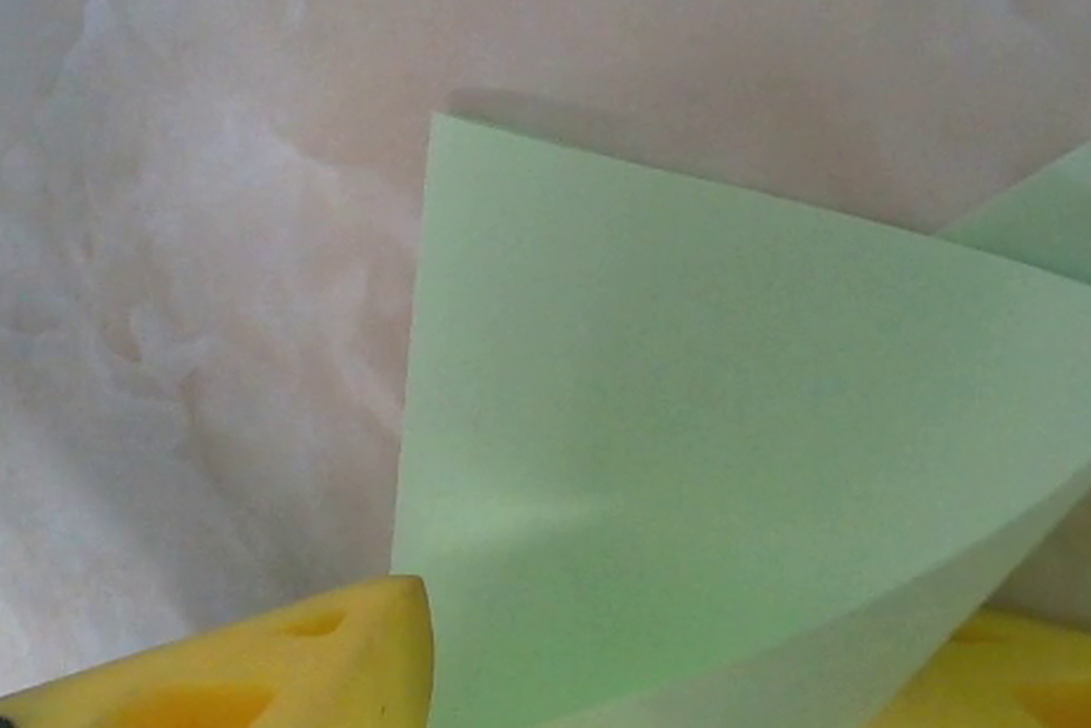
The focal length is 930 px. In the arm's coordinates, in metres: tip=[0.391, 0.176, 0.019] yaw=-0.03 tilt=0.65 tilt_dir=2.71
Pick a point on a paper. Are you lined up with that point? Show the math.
Paper: at (722, 453)
Spot straight below the gripper: (667, 615)
Error right in the picture ≈ 0.005 m
Error up in the picture ≈ 0.018 m
Picture right, in the arm's axes = (cos(yaw), sin(yaw)) = (cos(-0.03), sin(-0.03)) = (1.000, -0.030)
Picture up, in the arm's axes = (-sin(yaw), cos(yaw)) = (0.030, 1.000)
Move = error right × picture right + error up × picture up = 0.005 × (1.000, -0.030) + 0.018 × (0.030, 1.000) = (0.006, 0.018) m
New position = tip + move = (0.391, 0.176) + (0.006, 0.018) = (0.397, 0.194) m
Length of the move = √(0.006² + 0.018²) = 0.019 m
Lined up (within 0.02 m)? 0.019 < 0.02, so yes
